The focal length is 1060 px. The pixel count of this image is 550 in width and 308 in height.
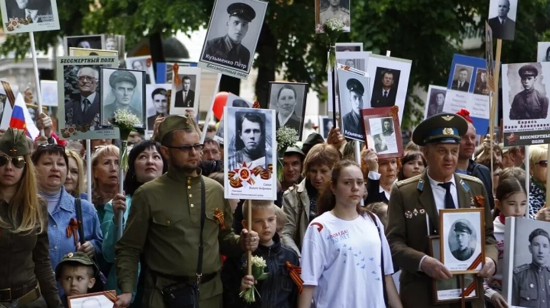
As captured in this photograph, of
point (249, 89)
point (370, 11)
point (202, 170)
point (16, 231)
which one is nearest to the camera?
point (16, 231)

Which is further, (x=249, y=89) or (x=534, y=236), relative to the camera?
(x=249, y=89)

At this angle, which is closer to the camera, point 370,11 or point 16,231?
point 16,231

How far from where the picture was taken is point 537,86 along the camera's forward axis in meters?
9.24

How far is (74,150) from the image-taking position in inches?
369

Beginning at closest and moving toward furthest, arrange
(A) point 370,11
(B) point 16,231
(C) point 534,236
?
1. (B) point 16,231
2. (C) point 534,236
3. (A) point 370,11

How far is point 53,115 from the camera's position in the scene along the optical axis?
17339 millimetres

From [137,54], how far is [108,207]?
981cm

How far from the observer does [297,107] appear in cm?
1039

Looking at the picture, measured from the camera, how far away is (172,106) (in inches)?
417

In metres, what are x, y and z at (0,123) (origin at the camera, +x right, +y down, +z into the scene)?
(-2.69, -0.30, 10.38)

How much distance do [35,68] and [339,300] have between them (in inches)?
127

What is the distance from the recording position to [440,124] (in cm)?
747

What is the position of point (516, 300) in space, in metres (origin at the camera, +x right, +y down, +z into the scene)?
(1.79, 1.09, 7.89)

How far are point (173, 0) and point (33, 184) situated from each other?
41.3 feet

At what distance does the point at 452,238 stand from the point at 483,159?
11.7 feet

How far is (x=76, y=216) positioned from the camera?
754 centimetres

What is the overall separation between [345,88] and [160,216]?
2560mm

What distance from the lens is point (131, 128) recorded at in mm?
7947

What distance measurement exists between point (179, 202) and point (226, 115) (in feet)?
2.26

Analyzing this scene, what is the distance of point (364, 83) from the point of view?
9.00 metres

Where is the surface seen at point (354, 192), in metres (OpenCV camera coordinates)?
(0.53, 0.26, 7.14)

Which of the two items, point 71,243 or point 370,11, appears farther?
point 370,11
